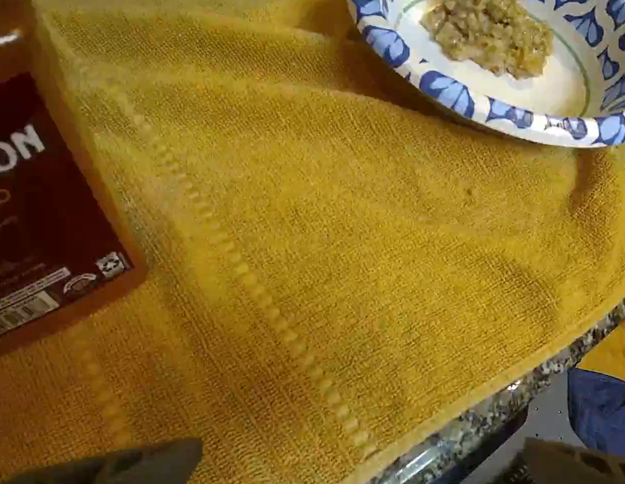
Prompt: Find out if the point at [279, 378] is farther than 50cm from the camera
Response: no

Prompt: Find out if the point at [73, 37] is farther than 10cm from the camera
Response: yes

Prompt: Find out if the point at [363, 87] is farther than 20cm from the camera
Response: yes

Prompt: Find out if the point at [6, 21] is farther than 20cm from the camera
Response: no

